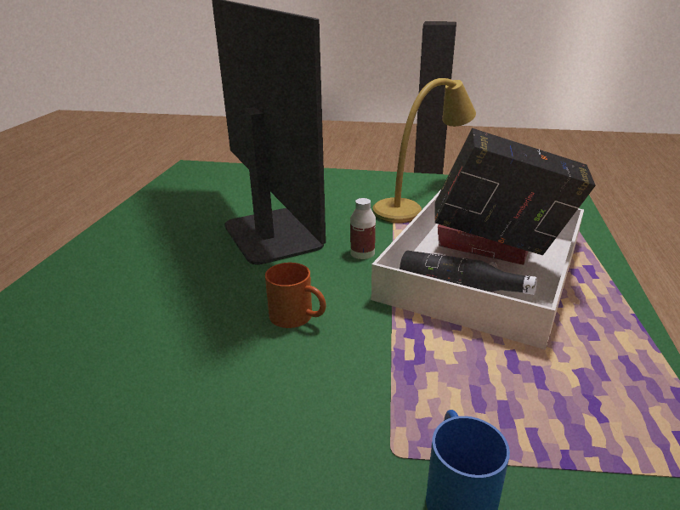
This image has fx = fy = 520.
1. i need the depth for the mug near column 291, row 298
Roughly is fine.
33 inches
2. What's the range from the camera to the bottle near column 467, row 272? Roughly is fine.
35 inches
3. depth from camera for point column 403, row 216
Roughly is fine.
47 inches
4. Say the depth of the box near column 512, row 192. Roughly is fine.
35 inches
